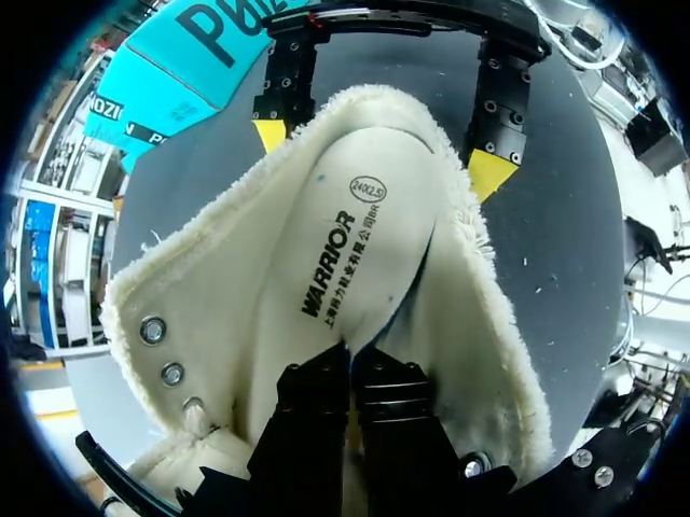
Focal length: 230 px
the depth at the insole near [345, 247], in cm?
9.9
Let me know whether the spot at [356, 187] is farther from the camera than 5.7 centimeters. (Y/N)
Y
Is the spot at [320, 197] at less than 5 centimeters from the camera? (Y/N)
N
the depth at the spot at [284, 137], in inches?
3.5
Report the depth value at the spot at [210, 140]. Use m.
0.168
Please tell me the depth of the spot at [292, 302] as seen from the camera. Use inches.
3.9
